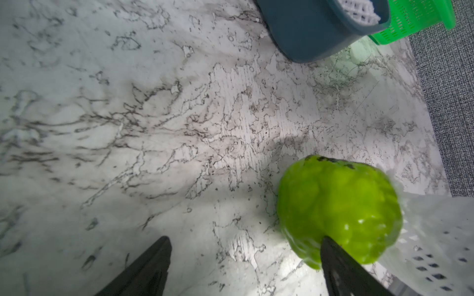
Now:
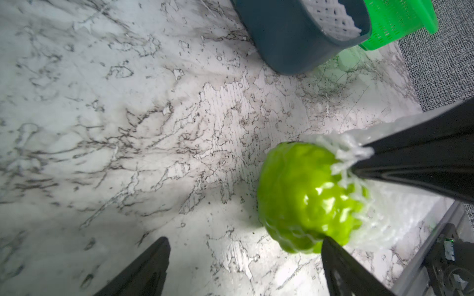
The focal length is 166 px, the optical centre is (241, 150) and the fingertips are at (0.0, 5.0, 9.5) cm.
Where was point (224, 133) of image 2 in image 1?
[234, 118]
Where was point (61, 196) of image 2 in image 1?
[62, 172]
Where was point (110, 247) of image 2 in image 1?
[114, 229]
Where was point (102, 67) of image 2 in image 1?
[107, 36]
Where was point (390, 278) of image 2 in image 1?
[390, 275]
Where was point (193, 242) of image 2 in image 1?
[199, 229]
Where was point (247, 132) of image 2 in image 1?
[257, 119]
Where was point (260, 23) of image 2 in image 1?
[274, 5]
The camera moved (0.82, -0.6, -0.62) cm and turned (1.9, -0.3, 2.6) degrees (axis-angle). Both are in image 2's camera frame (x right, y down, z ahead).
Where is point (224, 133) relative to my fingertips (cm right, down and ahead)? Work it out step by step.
In image 1: (234, 118)
Lens distortion: small
With the camera's turn undone = (234, 118) rotated by (-1.9, 0.3, -2.6) degrees = (234, 124)
Shift in x = 234 − 224 = 10 px
Pixels from centre = 234 − 241 = -7 px
Depth = (focal length × move right − pixels from centre × move ahead) / shift = (166 × 0.82 − (-7) × (-0.62)) / 10 = (136.12 − 4.34) / 10 = 131.78 / 10 = 13.2 cm
Right of the camera = (x − centre x) × depth / focal length = (224 − 241) × 13.2 / 166 = -1.4 cm
Down from the camera = (y − centre y) × depth / focal length = (133 − 150) × 13.2 / 166 = -1.4 cm
Offset = (right, down, depth) − fingertips = (-1.4, -1.4, 13.2) − (0.0, 5.0, 9.5) = (-1.4, -6.4, 3.7) cm
Would the fingertips close on that exact spot? no
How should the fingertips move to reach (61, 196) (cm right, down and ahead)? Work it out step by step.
In image 1: (62, 172)
Lens distortion: small, but non-square pixels can throw off triangulation
Depth ≈ 8.5 cm
Right of the camera = (x − centre x) × depth / focal length = (61 − 241) × 8.5 / 166 = -9.2 cm
Down from the camera = (y − centre y) × depth / focal length = (196 − 150) × 8.5 / 166 = 2.4 cm
Offset = (right, down, depth) − fingertips = (-9.2, 2.4, 8.5) − (0.0, 5.0, 9.5) = (-9.2, -2.6, -1.0) cm
Would the fingertips close on that exact spot? no
